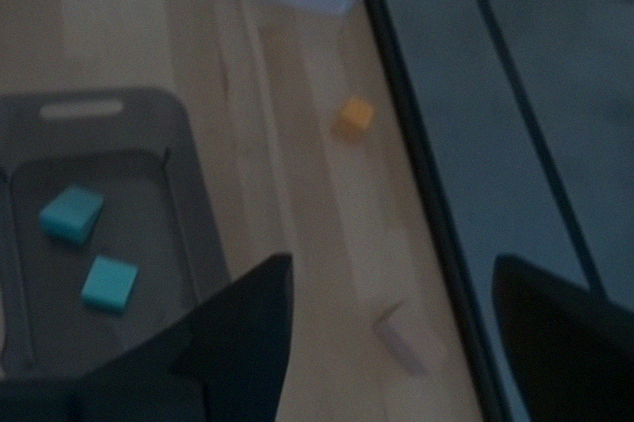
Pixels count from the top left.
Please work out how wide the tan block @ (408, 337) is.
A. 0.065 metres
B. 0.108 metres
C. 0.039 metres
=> C. 0.039 metres
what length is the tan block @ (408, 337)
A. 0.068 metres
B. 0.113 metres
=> A. 0.068 metres
